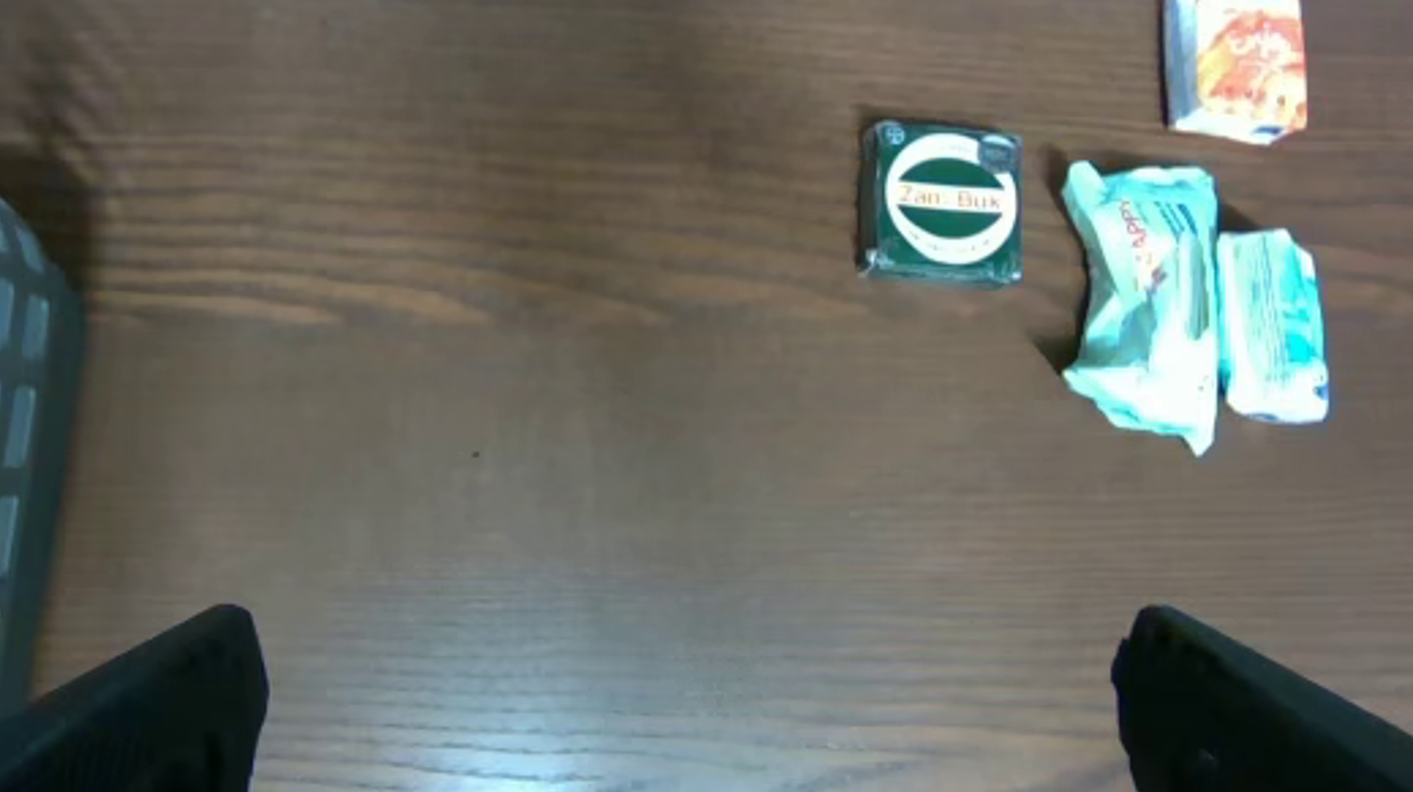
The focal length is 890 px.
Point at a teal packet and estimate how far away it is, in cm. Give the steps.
Location: (1144, 213)
Edge pixels: (1142, 170), (1142, 428)
Span in pixels = 428 − 170 = 258 px
True span ≈ 11.1 cm
Distance from the camera = focal length × true span / span in pixels = 890 × 11.1 / 258 = 38.3 cm
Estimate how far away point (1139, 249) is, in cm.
36.4
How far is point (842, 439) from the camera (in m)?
0.37
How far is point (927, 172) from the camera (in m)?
0.36
